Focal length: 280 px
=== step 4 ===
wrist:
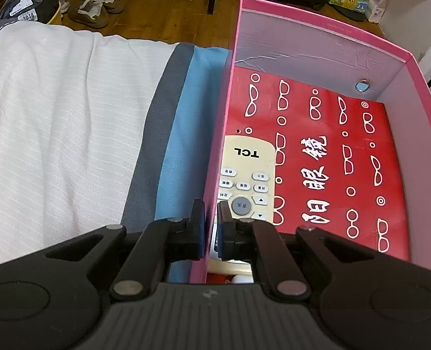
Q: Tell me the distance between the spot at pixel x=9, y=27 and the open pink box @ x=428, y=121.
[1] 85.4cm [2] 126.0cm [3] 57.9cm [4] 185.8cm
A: [3]
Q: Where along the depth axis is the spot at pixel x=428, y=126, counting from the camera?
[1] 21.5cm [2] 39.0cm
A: [1]
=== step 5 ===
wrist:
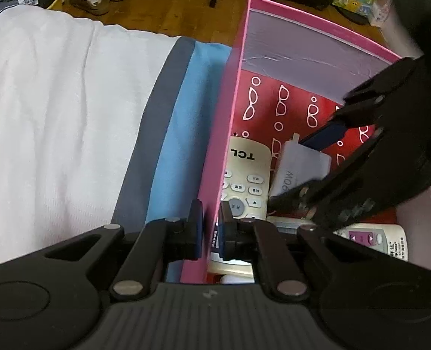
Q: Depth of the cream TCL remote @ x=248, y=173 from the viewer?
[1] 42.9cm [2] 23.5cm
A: [2]
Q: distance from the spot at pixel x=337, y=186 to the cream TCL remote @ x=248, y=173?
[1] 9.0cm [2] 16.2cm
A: [1]
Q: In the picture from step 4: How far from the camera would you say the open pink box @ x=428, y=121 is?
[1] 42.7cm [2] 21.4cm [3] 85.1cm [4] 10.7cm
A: [2]
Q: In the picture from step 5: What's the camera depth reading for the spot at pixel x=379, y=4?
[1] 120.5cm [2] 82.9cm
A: [1]
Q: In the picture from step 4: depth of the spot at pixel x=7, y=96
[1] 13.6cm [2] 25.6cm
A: [2]
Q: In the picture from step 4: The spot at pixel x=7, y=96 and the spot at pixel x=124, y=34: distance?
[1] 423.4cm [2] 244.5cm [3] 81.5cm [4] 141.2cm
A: [3]
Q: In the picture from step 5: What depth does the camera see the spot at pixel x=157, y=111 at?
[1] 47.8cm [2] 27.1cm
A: [2]
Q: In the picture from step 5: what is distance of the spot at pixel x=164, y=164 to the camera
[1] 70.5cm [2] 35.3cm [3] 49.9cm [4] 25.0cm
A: [4]
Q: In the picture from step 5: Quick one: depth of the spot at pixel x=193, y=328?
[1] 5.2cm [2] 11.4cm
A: [1]
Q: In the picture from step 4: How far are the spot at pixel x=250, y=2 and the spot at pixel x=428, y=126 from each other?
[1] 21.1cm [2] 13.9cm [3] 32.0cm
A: [1]
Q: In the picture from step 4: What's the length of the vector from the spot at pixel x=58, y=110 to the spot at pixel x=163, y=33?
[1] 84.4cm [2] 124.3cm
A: [1]
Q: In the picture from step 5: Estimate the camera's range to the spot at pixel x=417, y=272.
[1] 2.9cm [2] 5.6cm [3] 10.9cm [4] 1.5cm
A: [2]
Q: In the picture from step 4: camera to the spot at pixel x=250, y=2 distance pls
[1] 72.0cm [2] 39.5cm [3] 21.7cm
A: [3]
